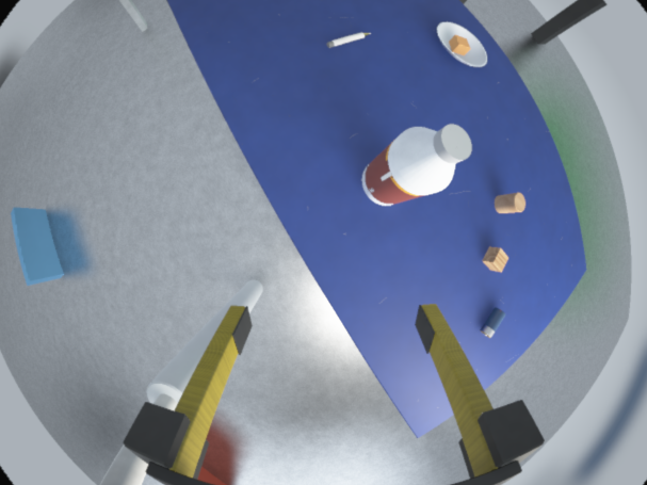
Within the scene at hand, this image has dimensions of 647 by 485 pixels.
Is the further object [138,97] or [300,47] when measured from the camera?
[138,97]

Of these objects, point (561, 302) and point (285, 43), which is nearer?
point (285, 43)

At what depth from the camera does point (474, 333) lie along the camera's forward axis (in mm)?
357

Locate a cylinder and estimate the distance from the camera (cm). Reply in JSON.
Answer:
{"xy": [510, 203], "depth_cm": 31.1}

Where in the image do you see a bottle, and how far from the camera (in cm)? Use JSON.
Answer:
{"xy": [416, 164], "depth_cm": 19.3}

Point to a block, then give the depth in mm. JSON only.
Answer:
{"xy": [459, 45], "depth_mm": 303}

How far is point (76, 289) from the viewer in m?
1.058

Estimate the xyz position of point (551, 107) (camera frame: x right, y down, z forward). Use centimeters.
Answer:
(221.5, -134.2, 138.4)

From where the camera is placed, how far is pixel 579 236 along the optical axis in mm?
389

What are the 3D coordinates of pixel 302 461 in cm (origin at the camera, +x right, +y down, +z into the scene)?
(-16.3, 156.0, 126.1)

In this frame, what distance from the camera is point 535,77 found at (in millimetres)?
1358

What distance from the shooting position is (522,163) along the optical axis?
35.7 cm

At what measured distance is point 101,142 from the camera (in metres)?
1.046

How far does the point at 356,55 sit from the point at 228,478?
2.504 m

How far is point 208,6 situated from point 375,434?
2.134 m

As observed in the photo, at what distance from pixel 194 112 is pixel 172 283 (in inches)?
37.46

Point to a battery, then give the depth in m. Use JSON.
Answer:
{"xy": [492, 322], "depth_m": 0.337}

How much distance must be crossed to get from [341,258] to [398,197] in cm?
11.3

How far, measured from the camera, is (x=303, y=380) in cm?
123.5

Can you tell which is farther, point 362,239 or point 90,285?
point 90,285

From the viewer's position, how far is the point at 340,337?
1.245 m

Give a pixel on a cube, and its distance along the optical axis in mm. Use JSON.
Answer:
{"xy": [496, 259], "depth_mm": 323}

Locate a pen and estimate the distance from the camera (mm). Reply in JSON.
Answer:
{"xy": [346, 39], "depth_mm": 306}
